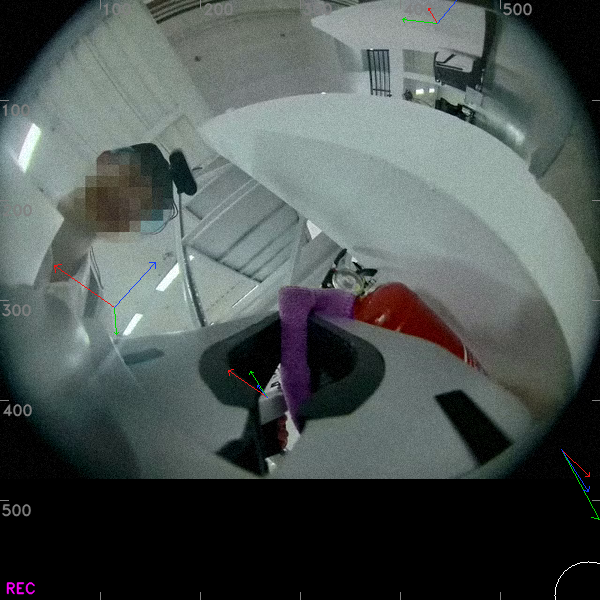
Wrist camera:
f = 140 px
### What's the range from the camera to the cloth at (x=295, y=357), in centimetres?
9.1

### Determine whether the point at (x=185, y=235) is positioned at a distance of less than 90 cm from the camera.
Yes

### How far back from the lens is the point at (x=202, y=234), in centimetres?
58.6

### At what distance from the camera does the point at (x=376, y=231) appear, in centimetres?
15.4

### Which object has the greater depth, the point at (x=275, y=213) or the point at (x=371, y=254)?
point at (x=275, y=213)

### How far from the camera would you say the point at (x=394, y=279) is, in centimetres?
18.5

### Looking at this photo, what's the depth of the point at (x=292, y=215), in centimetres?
91.2

